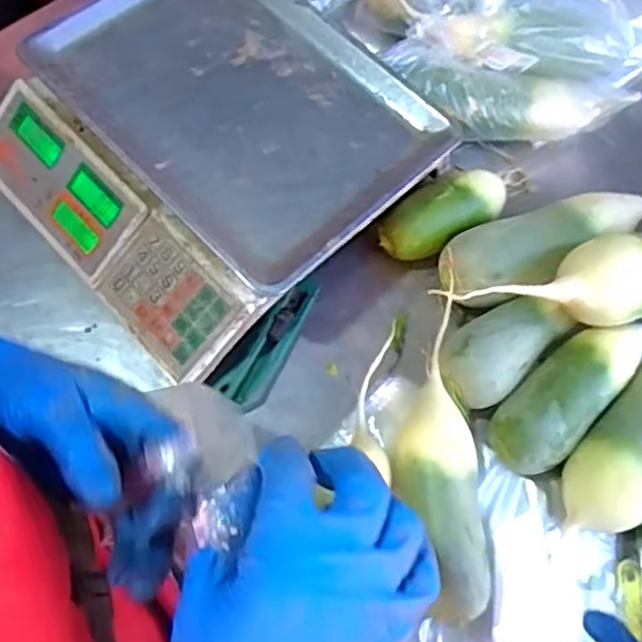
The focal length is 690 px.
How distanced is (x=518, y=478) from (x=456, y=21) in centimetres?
42.3

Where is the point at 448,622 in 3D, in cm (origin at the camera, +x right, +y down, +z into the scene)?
(9.2, 21.9, 51.6)

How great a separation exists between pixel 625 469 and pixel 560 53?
39.9 cm

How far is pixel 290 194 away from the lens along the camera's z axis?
1.885 feet

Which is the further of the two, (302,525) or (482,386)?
(482,386)

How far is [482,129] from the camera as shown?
0.69 m

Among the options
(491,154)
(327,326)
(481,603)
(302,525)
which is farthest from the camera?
(491,154)

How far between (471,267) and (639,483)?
213mm

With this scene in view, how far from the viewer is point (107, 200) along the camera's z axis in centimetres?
58.3

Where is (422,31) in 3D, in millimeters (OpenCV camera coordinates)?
(103, -296, 687)

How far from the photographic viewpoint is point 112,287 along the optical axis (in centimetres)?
59.0

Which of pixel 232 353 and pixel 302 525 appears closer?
pixel 302 525

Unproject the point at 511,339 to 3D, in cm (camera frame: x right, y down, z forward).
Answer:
(15.6, 1.4, 57.2)

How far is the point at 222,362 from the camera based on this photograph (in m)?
0.57

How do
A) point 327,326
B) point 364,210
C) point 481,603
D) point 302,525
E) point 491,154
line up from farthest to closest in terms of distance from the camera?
point 491,154
point 327,326
point 364,210
point 481,603
point 302,525

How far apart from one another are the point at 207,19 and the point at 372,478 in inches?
20.27

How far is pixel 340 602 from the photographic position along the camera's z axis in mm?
260

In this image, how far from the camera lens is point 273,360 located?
0.61 metres

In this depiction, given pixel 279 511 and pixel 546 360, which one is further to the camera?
pixel 546 360

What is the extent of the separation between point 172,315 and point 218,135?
162 millimetres

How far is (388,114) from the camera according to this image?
0.62 metres

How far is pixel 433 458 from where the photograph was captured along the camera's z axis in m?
0.53

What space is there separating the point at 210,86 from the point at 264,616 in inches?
19.39
